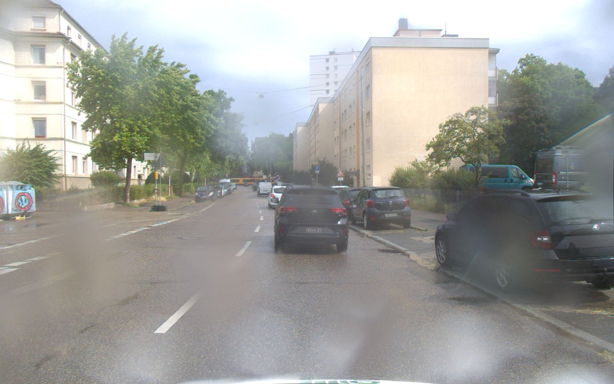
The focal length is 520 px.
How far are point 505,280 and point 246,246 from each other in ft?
18.5

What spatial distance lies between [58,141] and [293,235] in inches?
1585

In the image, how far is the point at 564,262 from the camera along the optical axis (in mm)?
6905

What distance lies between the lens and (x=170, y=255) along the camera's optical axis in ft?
37.1

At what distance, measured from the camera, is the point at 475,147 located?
24914 millimetres

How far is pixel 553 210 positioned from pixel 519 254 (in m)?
0.74

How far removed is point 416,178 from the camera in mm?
37782

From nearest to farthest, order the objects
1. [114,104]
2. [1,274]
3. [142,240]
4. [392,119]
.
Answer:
[1,274], [142,240], [114,104], [392,119]

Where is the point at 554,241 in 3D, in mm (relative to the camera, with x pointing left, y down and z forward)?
(-3262, 667, 6930)

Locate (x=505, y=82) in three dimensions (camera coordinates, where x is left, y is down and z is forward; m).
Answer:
(-22.27, -11.72, 59.45)

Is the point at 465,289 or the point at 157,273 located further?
the point at 157,273

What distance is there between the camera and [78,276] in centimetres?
854

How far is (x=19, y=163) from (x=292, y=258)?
26542 mm

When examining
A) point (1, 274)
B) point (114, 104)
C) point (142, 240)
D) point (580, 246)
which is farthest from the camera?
point (114, 104)

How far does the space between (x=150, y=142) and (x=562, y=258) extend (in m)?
29.9

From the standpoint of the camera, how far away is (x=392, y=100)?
54.0 metres

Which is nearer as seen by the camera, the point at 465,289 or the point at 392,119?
the point at 465,289

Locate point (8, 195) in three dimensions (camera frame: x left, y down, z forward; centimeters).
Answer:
(1321, 27, 2247)

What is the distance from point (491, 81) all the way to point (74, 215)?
4432cm

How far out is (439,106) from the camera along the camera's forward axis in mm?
54311

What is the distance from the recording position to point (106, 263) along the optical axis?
10.1 metres

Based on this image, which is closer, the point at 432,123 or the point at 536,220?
the point at 536,220

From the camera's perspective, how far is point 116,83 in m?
33.6
